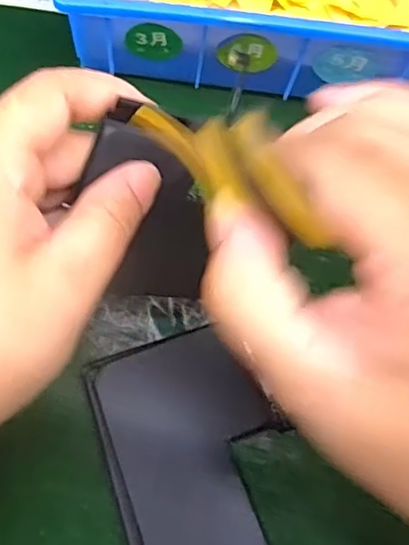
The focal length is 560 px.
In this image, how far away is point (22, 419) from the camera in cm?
23.4

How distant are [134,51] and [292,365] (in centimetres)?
19.1

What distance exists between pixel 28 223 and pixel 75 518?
0.132 metres

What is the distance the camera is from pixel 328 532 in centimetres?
24.6

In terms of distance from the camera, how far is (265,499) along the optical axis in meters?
0.248

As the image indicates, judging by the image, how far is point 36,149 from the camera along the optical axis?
148mm

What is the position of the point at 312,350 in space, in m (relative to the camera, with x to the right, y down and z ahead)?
(0.024, 0.017, 0.147)

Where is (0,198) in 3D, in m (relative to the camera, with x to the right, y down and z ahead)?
(-0.053, -0.019, 0.139)

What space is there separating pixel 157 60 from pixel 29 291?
7.09 inches

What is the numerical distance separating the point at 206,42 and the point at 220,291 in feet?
0.522

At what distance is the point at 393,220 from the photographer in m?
0.126

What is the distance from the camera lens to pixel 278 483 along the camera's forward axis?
250 millimetres

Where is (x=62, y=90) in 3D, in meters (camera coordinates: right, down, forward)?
(-0.041, -0.052, 0.151)

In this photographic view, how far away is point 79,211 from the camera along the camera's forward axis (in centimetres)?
16.4

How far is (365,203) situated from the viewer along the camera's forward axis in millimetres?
128

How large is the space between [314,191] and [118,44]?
178 millimetres

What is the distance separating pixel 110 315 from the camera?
255 millimetres
